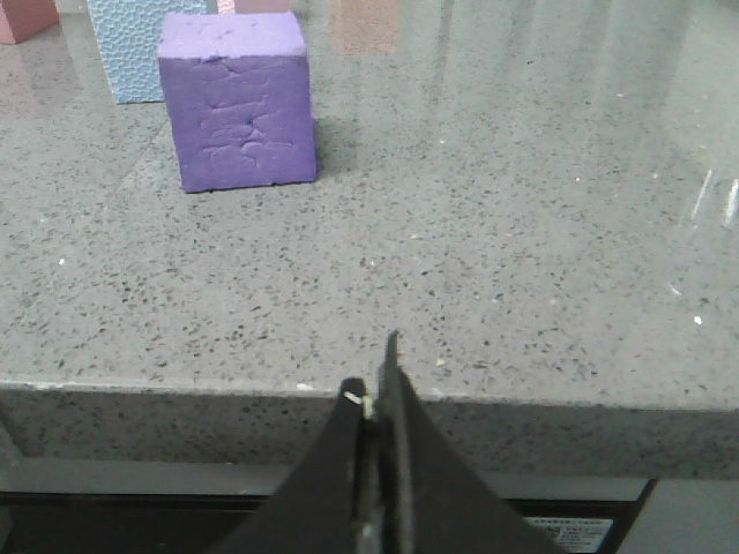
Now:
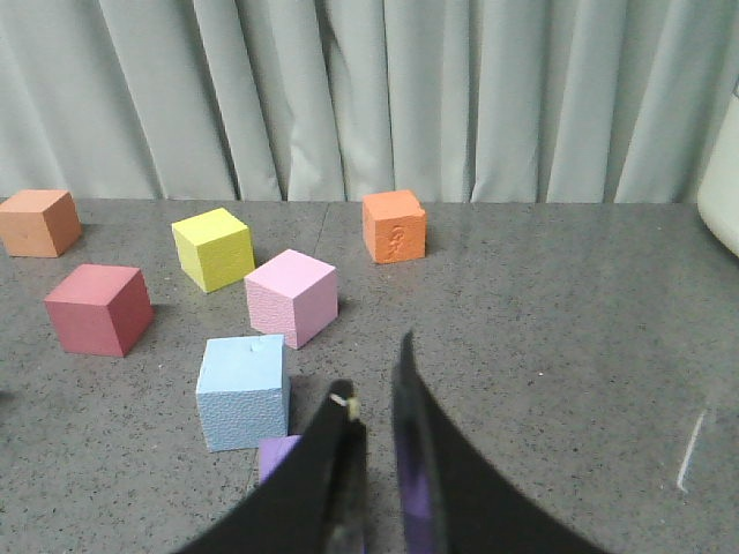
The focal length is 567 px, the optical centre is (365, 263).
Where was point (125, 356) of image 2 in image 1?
[18, 43]
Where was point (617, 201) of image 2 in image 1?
out of view
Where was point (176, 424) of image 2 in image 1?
[74, 86]
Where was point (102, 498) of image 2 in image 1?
out of view
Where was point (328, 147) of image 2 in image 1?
out of view
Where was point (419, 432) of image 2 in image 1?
on the gripper
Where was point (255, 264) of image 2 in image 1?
out of view
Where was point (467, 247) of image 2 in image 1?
out of view
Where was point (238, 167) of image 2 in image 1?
out of view
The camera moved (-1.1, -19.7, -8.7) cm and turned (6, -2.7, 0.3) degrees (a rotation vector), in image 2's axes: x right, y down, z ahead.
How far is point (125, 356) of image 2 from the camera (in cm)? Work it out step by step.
Same point in image 1: (18, 43)
Lens distortion: small
With the camera's turn undone = (18, 43) rotated by (-6, 2.7, -0.3) degrees = (63, 115)
Parallax in y = 115 - 356 = -241 px
Pixels from centre = 115 - 263 = -148 px
Depth = (focal length × move down - pixels from centre × move ahead) / parallax = (567 × (-19.7) - (-148) × (-8.7)) / (-241) = (-11169.9 - 1287.6) / (-241) = -12457.5 / (-241) = 51.7 cm
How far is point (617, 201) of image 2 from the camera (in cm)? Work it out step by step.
Same point in image 1: out of view, so can't triangulate
Depth ≈ 76.4 cm
